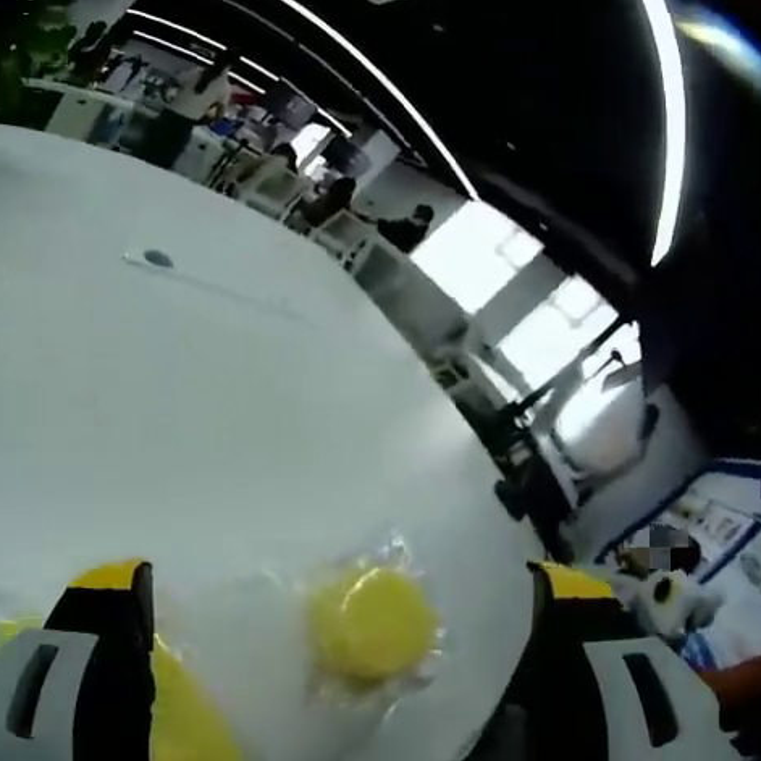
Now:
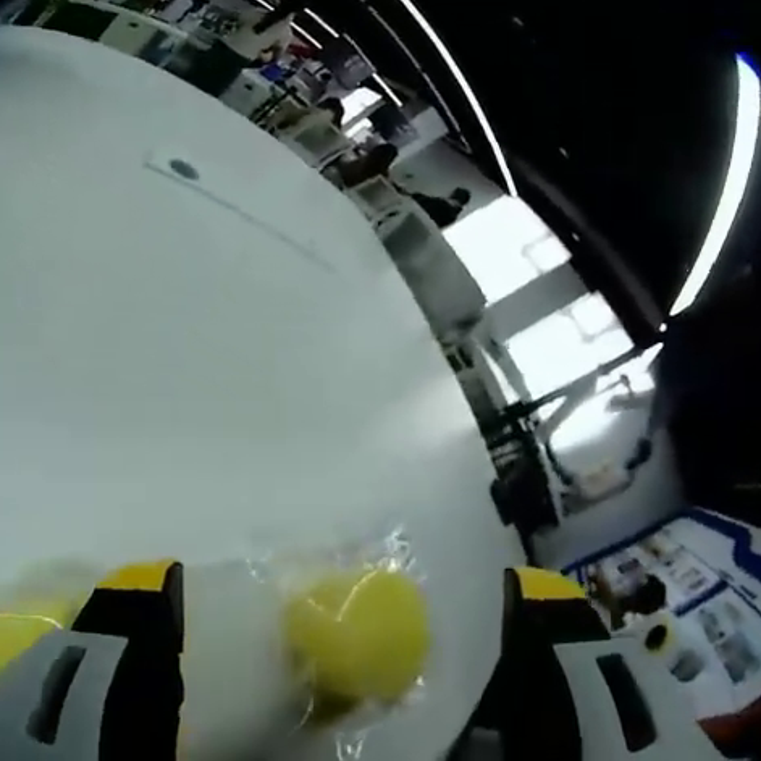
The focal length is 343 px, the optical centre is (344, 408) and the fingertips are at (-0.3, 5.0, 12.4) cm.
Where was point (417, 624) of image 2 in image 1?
[420, 611]
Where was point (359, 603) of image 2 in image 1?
[360, 598]
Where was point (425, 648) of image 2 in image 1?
[434, 633]
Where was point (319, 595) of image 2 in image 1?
[324, 595]
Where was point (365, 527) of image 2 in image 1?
[362, 534]
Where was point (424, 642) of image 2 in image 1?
[430, 627]
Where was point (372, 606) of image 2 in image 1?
[372, 600]
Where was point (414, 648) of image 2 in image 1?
[420, 633]
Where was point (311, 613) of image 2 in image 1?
[319, 610]
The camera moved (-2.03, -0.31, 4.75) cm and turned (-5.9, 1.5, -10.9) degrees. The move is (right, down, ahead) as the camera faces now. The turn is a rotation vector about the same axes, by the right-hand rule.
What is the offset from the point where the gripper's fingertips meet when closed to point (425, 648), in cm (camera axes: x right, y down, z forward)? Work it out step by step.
Same point in image 1: (434, 633)
Lens distortion: too large to triangulate
Depth ≈ 15.8 cm
Right of the camera ≈ 4.7 cm
Down from the camera ≈ 13.8 cm
Offset = (right, down, depth) − fingertips = (4.7, 13.8, 15.8) − (-0.3, 5.0, 12.4) = (5.0, 8.8, 3.4) cm
Between the fingers? no
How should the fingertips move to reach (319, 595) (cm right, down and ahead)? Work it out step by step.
Same point in image 1: (324, 595)
Lens distortion: large, but it has little effect on this depth
With the camera's turn undone = (324, 595) rotated by (5.9, -1.5, 10.9) degrees = (286, 545)
Shift in y = 545 − 595 = -50 px
Pixels from centre = 545 − 408 = 137 px
Depth = (focal length × move down − pixels from centre × move ahead) / shift = (343 × (-0.31) − 137 × 4.75) / (-50) = (-106.33 − 650.75) / (-50) = -757.08 / (-50) = 15.1 cm
Right of the camera ≈ -1.2 cm
Down from the camera ≈ 9.2 cm
Offset = (right, down, depth) − fingertips = (-1.2, 9.2, 15.1) − (-0.3, 5.0, 12.4) = (-0.9, 4.2, 2.7) cm
Between the fingers? no
